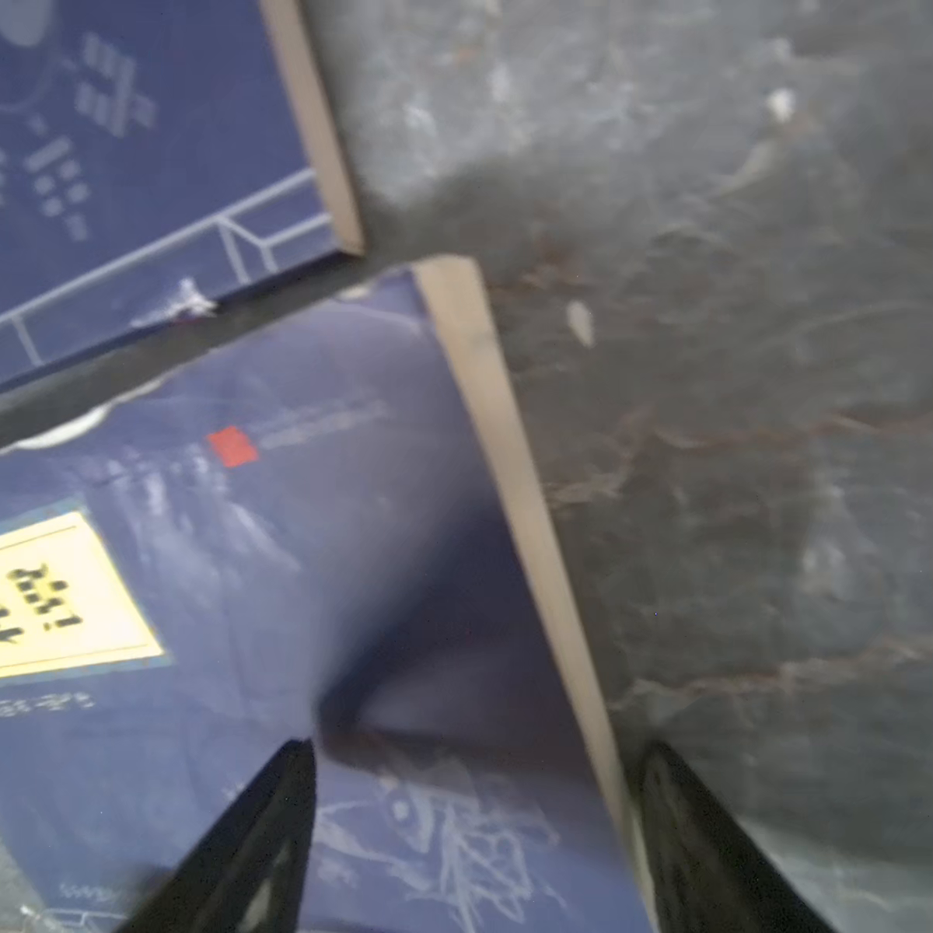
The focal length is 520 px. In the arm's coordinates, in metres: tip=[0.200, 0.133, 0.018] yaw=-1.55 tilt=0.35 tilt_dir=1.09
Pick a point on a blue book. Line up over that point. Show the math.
Blue book: at (40, 172)
Where the gripper would land: (469, 766)
Gap right in the image ~ -0.072 m
Gap up in the image ~ 0.095 m
Image right, in the arm's axes = (cos(yaw), sin(yaw)) = (cos(-1.55), sin(-1.55)) = (0.021, -1.000)
Image up, in the arm's axes = (-sin(yaw), cos(yaw)) = (1.000, 0.021)
Move = gap right * image right + gap up * image up = -0.072 * (0.021, -1.000) + 0.095 * (1.000, 0.021) = (0.093, 0.074) m
Goal = tip + move = (0.200, 0.133) + (0.093, 0.074) = (0.293, 0.207) m
Distance to move = sqrt(0.093**2 + 0.074**2) = 0.119 m
Lined up already (within 0.02 m)? 0.119 >= 0.02, so no
